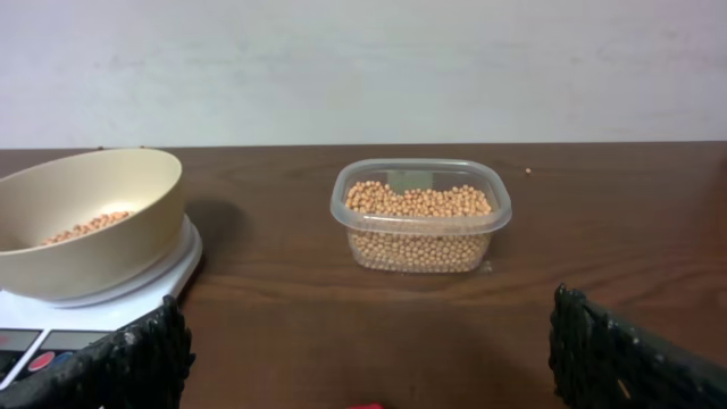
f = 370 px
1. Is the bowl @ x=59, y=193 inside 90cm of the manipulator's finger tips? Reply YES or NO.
YES
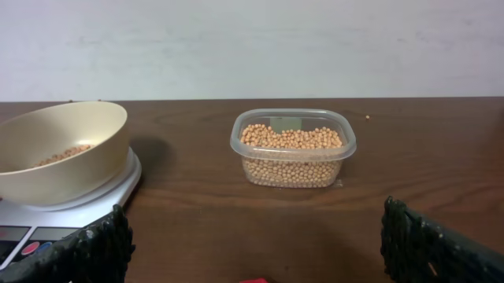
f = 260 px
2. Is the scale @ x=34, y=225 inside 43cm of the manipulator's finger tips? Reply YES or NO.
YES
